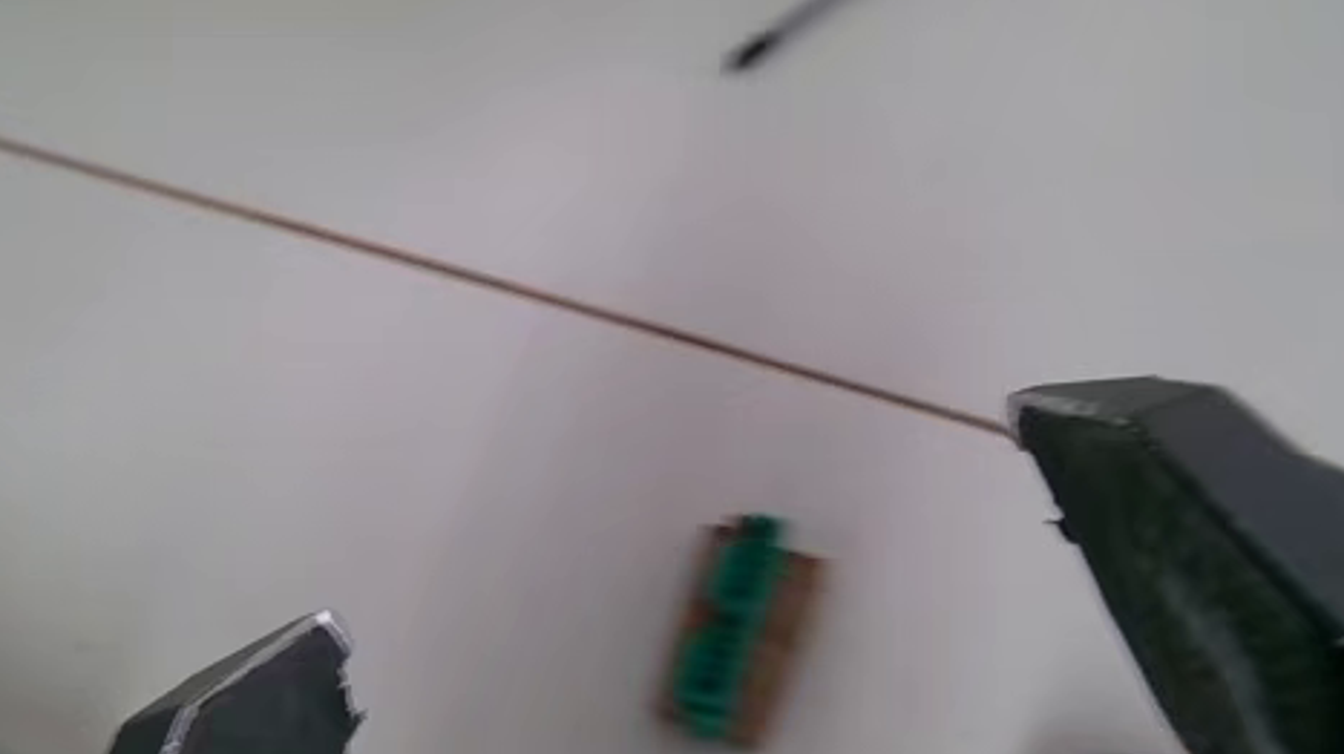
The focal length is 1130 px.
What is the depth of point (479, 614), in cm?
23.1
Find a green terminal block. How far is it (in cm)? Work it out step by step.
Position in the image: (749, 565)
Edge pixels: (693, 732), (762, 516)
Size in pixels = sqrt((762 - 693)^2 + (732 - 516)^2) = 227 px
Physical size ≈ 4.6 cm
Distance from the camera = focal length * physical size / size in pixels = 1130 * 4.6 / 227 = 22.9 cm
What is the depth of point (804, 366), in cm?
26.1
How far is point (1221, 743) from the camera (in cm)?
7.6
